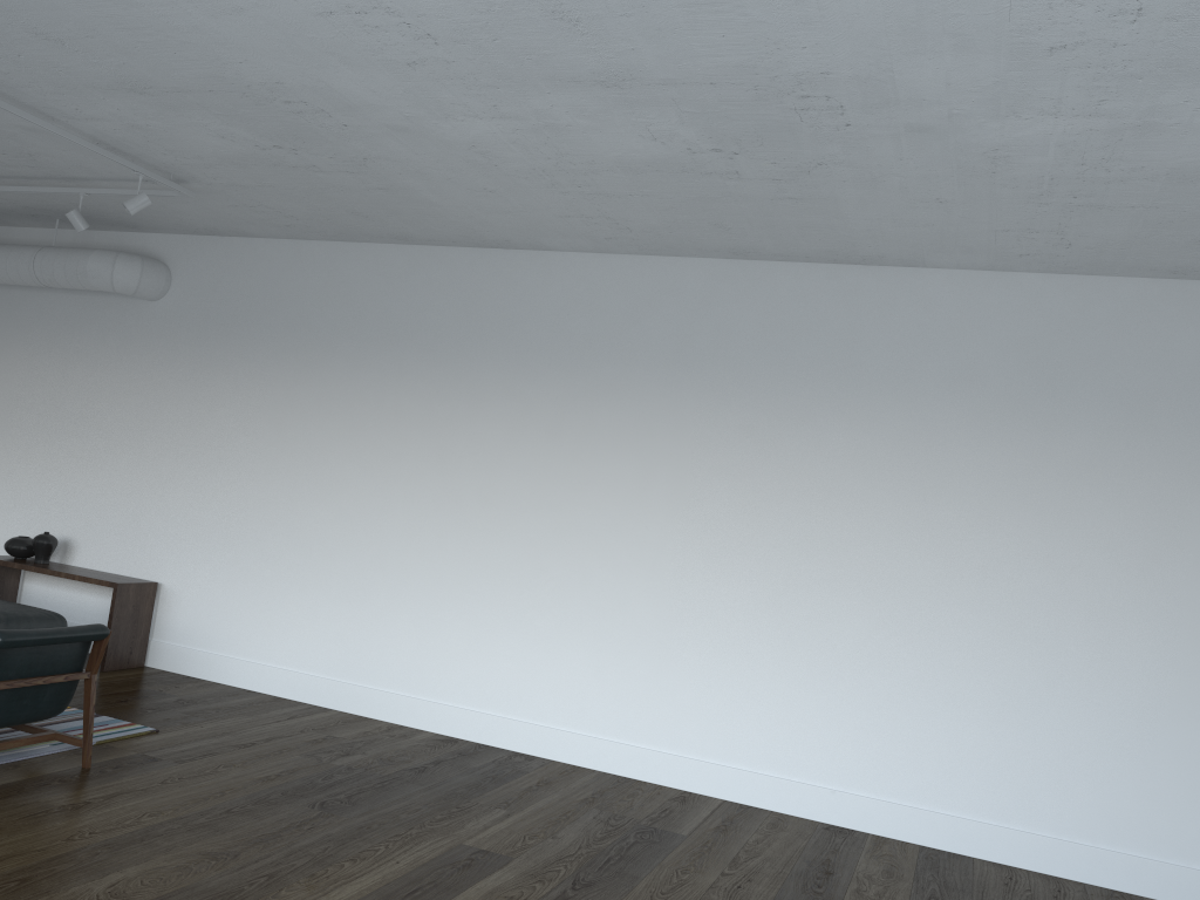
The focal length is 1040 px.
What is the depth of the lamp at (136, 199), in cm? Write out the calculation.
Edge pixels: (143, 173), (124, 206)
Actual size ≈ 21.9 cm
Size in pixels = √((143 − 124)² + (206 − 173)²) = 38 px
Distance = focal length × actual size / size in pixels = 1040 × 21.9 / 38 = 599.4 cm
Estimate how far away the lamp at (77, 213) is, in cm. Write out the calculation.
Edge pixels: (81, 192), (87, 229)
Actual size ≈ 23.9 cm
Size in pixels = √((87 − 81)² + (229 − 192)²) = 37 px
Distance = focal length × actual size / size in pixels = 1040 × 23.9 / 37 = 671.8 cm
